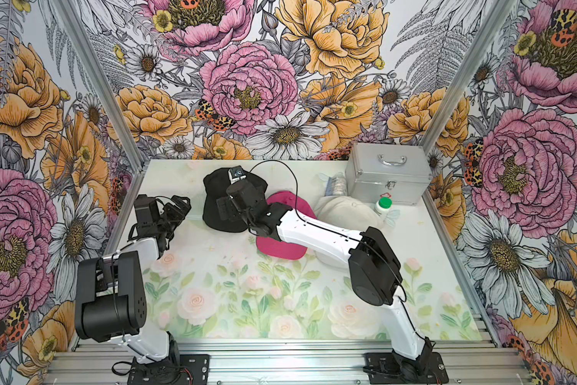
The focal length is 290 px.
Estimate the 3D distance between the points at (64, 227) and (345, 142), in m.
1.021
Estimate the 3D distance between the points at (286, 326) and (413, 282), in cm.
41.9
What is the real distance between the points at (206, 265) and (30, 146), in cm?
56.4
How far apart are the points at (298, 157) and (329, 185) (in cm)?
20.4
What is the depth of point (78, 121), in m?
0.887
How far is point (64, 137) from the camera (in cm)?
82.1
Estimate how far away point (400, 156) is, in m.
1.029
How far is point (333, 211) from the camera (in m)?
0.942
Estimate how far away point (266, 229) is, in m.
0.664
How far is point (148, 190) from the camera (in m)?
1.155
